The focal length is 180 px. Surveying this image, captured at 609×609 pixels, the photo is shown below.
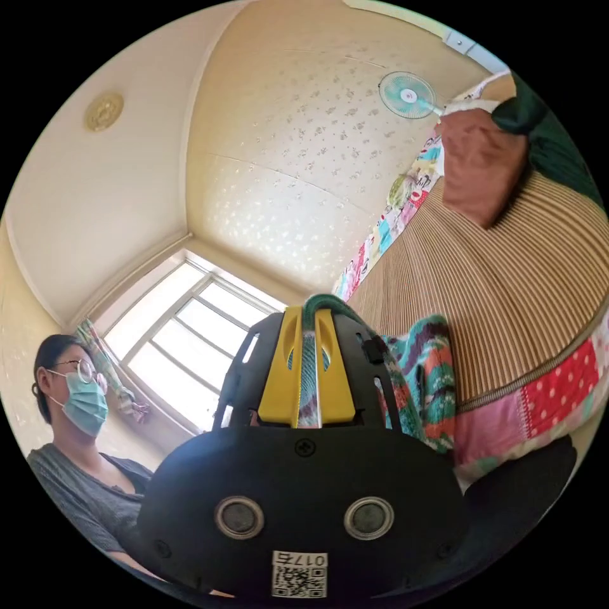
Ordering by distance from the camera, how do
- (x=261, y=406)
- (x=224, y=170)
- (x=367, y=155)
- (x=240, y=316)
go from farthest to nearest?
(x=240, y=316), (x=224, y=170), (x=367, y=155), (x=261, y=406)

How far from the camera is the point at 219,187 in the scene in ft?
5.376

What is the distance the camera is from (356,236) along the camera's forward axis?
1.599 m

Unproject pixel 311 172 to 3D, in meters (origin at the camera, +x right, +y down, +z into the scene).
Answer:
(0.066, -1.202, 1.289)

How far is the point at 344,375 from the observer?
73 millimetres

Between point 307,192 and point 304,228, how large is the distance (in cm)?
36.7

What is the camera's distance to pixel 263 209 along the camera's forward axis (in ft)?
5.563

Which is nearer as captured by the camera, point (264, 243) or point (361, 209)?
point (361, 209)

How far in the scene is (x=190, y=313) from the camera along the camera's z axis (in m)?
2.109

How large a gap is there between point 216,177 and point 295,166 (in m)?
0.984

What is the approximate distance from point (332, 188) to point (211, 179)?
1.406 meters

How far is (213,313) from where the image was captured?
7.173 ft

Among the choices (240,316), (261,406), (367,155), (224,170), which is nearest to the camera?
(261,406)

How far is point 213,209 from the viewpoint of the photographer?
1881 mm

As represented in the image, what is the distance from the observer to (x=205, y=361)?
1.830m

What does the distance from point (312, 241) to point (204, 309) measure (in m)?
1.625

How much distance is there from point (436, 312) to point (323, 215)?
1514 millimetres

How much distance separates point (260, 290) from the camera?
2.260 meters

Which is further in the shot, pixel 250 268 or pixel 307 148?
pixel 250 268

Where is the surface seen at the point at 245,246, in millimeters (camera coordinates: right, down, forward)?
(-746, -827, 2146)

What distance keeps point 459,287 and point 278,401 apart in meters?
0.432

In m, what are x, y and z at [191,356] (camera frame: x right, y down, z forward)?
(-1.293, 0.519, 1.814)

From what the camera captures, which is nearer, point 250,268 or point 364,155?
point 364,155
